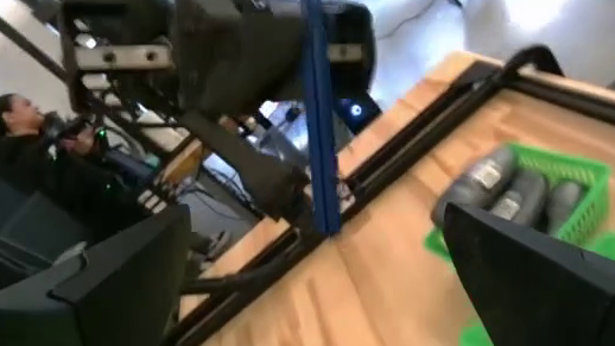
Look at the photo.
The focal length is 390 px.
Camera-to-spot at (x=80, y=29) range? 7.1 inches
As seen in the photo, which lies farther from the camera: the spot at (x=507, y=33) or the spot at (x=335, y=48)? the spot at (x=507, y=33)
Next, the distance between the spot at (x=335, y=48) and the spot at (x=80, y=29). 5.8 inches
